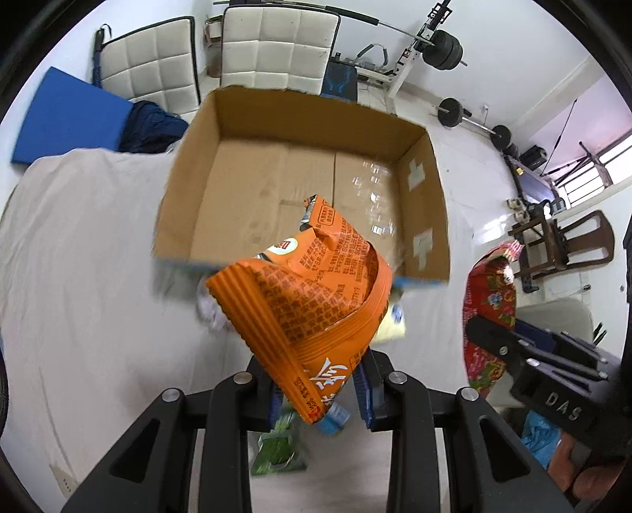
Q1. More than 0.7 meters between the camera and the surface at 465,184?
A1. yes

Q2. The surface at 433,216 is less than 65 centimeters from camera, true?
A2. yes

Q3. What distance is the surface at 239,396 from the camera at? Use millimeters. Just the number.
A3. 67

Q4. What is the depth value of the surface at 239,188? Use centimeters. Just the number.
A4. 31.6

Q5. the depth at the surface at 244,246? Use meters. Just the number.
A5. 0.302

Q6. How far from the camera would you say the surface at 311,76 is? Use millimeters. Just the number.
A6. 654

